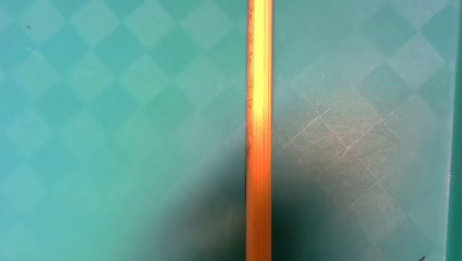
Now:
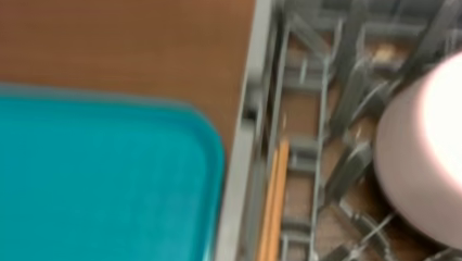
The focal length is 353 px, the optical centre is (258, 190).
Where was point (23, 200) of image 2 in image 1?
out of view
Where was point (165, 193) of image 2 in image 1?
out of view
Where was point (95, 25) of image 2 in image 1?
out of view
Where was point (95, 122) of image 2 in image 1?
out of view
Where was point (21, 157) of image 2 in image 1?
out of view
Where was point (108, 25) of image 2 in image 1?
out of view
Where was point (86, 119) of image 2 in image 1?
out of view
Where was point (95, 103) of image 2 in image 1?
out of view
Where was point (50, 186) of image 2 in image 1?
out of view
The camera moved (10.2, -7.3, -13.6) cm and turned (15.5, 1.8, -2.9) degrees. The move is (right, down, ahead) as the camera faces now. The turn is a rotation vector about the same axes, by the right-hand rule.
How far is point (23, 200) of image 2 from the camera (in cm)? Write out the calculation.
Same point in image 1: out of view, so can't triangulate
Depth by eye ≈ 27.0 cm
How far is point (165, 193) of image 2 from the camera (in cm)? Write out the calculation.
Same point in image 1: out of view, so can't triangulate
Depth by eye ≈ 26.7 cm
